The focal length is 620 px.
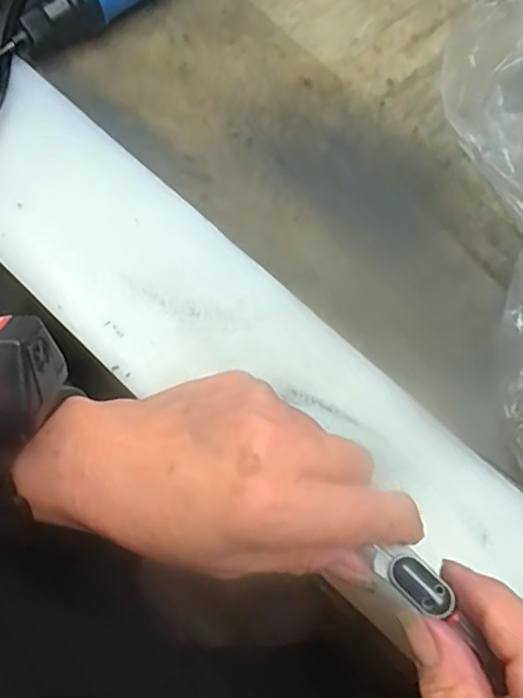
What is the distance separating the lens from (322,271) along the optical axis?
1.126 ft

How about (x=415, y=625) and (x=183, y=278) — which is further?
(x=183, y=278)

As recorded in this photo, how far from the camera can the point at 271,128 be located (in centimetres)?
36.5

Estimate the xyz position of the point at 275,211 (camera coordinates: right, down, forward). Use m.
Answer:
(0.007, -0.077, 0.347)

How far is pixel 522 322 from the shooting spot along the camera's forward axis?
30.8 centimetres

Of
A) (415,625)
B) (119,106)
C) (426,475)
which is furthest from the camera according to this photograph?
(119,106)

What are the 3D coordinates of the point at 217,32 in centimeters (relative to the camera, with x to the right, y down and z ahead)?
(-2.8, -19.6, 38.0)

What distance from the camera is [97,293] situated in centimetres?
31.5

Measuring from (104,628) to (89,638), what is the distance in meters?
0.018

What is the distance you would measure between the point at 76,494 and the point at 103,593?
4.98 inches

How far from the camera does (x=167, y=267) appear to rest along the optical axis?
1.052 ft

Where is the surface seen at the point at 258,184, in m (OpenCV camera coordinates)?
(-0.002, -0.093, 0.351)

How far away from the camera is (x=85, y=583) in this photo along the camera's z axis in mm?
305

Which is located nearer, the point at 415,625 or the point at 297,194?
the point at 415,625

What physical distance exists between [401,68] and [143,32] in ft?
0.520

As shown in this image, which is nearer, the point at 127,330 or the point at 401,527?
the point at 401,527

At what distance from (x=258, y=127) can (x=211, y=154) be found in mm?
34

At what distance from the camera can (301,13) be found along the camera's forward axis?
0.387 m

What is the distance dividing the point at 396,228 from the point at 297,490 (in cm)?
20.1

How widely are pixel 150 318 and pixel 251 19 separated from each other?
208 mm

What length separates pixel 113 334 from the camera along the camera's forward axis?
1.019 feet

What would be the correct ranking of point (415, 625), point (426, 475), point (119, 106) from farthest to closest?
point (119, 106)
point (426, 475)
point (415, 625)

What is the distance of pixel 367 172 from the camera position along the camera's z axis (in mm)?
363
